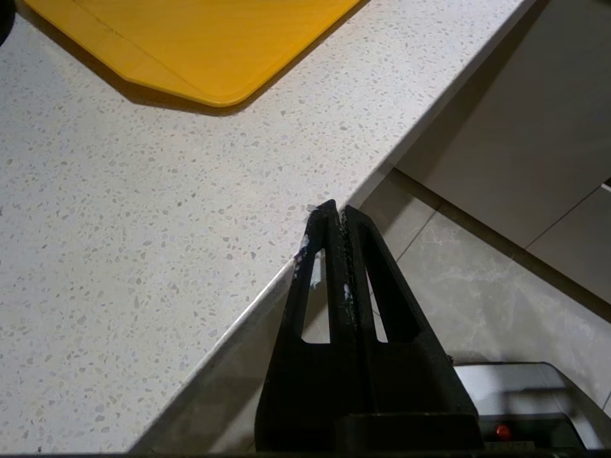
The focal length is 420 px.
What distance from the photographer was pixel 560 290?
3.638 feet

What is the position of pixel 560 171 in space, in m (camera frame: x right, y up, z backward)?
(0.495, 0.112, -0.810)

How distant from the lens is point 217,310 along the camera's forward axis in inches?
9.81

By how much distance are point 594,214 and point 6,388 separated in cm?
96.4

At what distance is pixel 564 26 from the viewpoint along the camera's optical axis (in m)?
0.610

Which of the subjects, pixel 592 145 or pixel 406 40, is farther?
pixel 592 145

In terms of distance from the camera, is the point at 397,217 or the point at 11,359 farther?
the point at 397,217

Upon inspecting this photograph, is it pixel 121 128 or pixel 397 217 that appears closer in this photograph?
pixel 121 128

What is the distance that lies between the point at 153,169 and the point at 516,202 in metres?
0.887

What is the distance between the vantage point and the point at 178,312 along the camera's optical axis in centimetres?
24.9

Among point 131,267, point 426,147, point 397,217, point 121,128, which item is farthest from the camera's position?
point 397,217

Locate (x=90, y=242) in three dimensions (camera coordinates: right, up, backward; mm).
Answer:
(-140, -8, -269)

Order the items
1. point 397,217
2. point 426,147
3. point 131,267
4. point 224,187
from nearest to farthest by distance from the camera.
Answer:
point 131,267 → point 224,187 → point 426,147 → point 397,217

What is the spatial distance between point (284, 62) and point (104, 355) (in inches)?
9.39

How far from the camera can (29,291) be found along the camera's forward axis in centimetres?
25.5

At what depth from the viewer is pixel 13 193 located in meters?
0.285

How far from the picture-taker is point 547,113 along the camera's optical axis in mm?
734

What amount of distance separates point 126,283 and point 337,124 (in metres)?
0.181

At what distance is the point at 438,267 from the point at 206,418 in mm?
715

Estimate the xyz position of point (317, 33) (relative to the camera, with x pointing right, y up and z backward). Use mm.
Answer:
(10, 155, -330)

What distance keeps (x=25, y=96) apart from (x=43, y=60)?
38mm

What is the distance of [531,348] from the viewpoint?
1.050 m

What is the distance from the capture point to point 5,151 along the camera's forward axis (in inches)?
11.83
